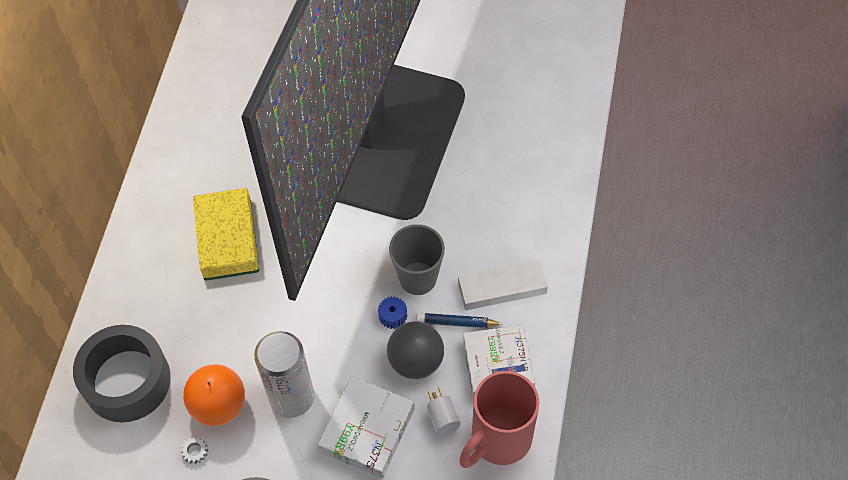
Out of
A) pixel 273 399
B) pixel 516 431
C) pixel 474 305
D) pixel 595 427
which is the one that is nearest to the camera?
pixel 516 431

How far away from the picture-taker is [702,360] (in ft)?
6.991

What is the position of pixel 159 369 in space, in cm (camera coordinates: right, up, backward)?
(-30.1, -14.7, -139.3)

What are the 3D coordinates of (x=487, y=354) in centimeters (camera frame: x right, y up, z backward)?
(7.4, -13.3, -141.8)

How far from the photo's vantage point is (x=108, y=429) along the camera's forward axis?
4.627 ft

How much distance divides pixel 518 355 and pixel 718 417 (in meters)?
0.790

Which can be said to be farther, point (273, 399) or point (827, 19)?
point (827, 19)

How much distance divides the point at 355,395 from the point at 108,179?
816 mm

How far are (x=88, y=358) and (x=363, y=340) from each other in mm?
318

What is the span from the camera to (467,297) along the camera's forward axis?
1.462 meters

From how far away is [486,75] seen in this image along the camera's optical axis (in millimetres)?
1638

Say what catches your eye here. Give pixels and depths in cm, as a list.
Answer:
- block [502, 285]: 146.9 cm
- monitor [332, 117]: 130.7 cm

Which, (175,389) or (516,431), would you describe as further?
(175,389)

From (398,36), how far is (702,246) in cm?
94.8

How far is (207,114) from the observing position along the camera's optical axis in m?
1.614

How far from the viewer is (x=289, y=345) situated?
4.302 feet

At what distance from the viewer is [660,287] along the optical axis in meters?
2.198

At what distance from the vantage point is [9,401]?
70.10 inches
